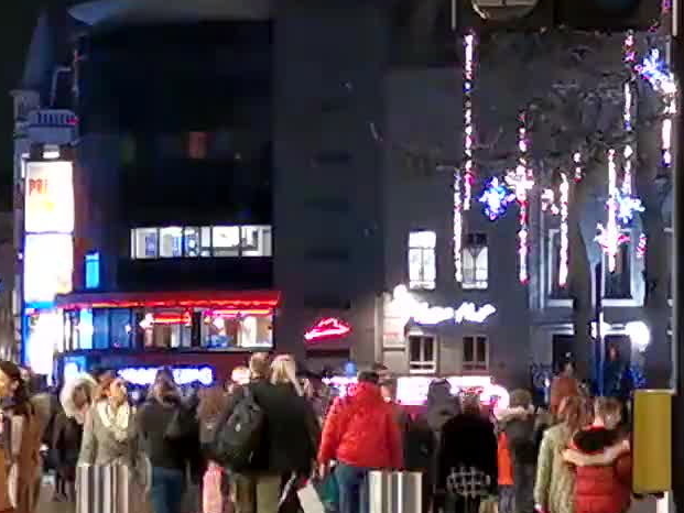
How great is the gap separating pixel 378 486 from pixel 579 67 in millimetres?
25116

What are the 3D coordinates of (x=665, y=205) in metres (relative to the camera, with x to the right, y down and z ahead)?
(8.10, -1.28, 64.40)

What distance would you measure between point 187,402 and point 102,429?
6.19 meters

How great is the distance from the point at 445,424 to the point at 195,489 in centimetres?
711

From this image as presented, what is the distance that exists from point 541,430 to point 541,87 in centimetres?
1453

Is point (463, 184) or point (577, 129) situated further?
point (463, 184)

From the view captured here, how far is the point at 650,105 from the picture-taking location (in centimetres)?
4275

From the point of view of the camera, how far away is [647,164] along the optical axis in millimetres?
44005

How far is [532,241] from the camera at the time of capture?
80.1 metres

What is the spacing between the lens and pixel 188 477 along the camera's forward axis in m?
31.4

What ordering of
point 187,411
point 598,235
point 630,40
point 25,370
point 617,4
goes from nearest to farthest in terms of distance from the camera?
point 617,4
point 25,370
point 187,411
point 630,40
point 598,235

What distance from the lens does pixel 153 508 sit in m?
25.4

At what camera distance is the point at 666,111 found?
1364 inches

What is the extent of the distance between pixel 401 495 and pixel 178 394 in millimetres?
16834

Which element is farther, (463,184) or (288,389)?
(463,184)

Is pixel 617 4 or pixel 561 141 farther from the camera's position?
pixel 561 141

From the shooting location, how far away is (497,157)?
116 feet

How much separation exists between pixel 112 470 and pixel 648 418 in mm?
2360

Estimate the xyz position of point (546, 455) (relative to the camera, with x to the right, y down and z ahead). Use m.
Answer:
(1.82, 1.77, 22.90)

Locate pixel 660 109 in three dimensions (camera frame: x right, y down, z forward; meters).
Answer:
(5.06, -2.34, 40.90)

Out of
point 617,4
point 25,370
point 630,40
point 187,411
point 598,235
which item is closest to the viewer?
point 617,4

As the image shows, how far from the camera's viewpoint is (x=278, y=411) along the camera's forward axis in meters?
23.6

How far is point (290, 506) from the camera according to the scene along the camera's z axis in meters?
25.0
